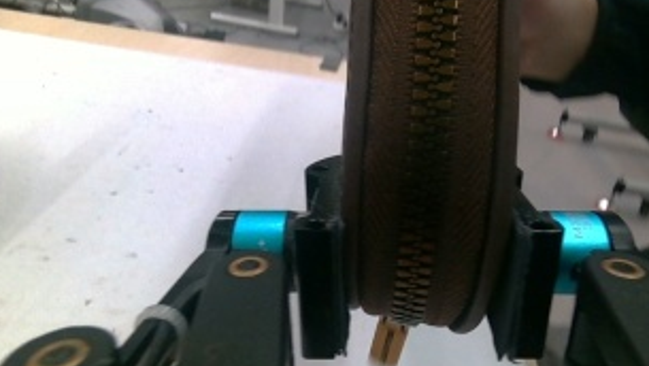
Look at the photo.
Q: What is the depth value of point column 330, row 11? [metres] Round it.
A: 3.02 m
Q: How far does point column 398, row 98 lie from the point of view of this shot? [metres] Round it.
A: 0.08 m
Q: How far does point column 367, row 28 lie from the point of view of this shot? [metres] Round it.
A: 0.08 m
